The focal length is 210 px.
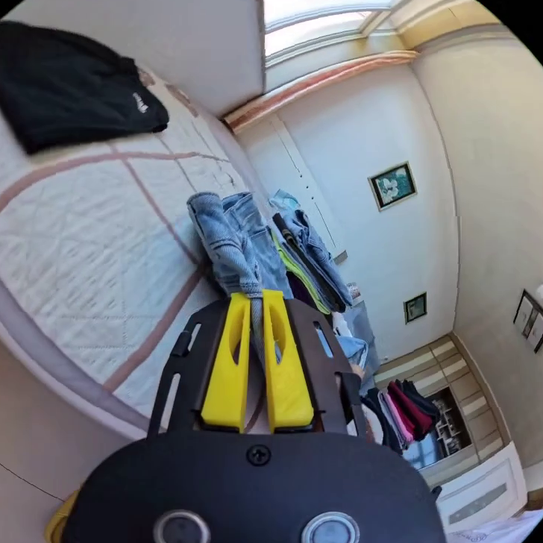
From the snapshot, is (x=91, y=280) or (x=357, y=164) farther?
(x=357, y=164)

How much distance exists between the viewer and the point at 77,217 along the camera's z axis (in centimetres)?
14.4

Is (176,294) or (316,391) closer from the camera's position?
(316,391)

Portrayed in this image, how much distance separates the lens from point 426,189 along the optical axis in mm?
2487

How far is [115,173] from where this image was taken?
0.201 meters

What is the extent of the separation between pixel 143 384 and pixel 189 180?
42.7 centimetres

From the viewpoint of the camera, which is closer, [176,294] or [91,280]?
[91,280]

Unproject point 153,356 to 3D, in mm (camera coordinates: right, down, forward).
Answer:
(-122, 86, 183)

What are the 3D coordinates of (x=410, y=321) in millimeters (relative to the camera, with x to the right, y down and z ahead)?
(2764, 904, 3572)

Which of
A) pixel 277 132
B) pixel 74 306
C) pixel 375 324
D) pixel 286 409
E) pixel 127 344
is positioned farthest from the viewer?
pixel 375 324

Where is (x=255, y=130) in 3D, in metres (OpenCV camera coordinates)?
(-0.147, -1.637, 2.139)

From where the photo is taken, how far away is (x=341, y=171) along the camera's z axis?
2.424 metres

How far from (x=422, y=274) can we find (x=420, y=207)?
1158mm

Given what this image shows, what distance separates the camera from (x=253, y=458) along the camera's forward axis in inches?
1.64

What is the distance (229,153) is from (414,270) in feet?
10.795

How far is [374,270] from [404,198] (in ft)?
3.814

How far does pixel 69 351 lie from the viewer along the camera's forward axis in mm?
124

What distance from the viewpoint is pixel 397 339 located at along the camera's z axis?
3778 mm

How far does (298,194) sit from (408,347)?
13.154ft

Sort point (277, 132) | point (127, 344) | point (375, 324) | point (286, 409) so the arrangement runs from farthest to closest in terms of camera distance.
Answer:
1. point (375, 324)
2. point (277, 132)
3. point (127, 344)
4. point (286, 409)

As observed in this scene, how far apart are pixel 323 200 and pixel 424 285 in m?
2.423

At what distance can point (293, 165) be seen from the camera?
2361 millimetres

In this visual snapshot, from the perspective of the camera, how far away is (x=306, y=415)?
5.9 cm
